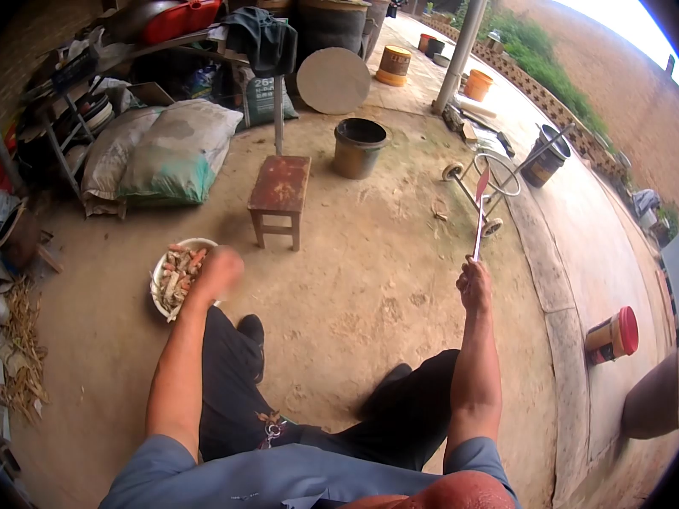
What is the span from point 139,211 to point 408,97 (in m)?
2.221

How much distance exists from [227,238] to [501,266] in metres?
1.396

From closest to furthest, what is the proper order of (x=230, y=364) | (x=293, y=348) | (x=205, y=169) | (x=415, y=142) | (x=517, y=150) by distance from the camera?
(x=230, y=364)
(x=293, y=348)
(x=205, y=169)
(x=415, y=142)
(x=517, y=150)

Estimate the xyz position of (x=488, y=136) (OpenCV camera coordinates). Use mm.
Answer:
(1285, -1011, 1804)

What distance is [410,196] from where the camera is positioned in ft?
4.495

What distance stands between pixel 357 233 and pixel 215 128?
2.972ft

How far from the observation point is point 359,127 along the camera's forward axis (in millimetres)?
1276

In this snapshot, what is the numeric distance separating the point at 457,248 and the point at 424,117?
122.2 centimetres

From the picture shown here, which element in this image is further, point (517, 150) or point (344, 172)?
point (517, 150)

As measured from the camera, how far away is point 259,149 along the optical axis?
1.456m

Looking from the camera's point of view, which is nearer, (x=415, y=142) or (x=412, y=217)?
(x=412, y=217)

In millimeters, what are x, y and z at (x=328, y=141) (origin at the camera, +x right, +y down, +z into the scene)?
(-68, -720, 1552)

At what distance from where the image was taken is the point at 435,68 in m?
2.607

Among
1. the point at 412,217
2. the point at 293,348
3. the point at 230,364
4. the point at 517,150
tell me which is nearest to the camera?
the point at 230,364

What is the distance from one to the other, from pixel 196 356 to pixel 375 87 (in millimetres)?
2371

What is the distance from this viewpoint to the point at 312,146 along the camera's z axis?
4.940ft

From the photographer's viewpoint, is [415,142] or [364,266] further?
[415,142]

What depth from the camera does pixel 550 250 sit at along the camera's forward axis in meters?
1.256

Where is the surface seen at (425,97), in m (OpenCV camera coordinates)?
(0.807, -1.445, 2.007)

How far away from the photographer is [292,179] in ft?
3.101

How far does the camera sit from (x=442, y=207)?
1.366 metres

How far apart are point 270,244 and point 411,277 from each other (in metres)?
0.634

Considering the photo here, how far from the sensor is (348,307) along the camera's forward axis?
1.024 meters
